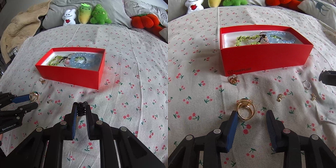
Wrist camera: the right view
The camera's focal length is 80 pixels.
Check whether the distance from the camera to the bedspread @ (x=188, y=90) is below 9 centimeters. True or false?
False
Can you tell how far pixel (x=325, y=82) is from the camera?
Depth: 13.0 centimeters.
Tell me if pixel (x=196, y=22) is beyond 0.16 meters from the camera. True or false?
True
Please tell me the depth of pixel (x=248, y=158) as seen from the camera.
8.9 centimeters, roughly.
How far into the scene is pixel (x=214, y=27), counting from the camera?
Approximately 27.1 centimeters.
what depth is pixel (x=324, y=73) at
It's about 13.3 centimeters away.
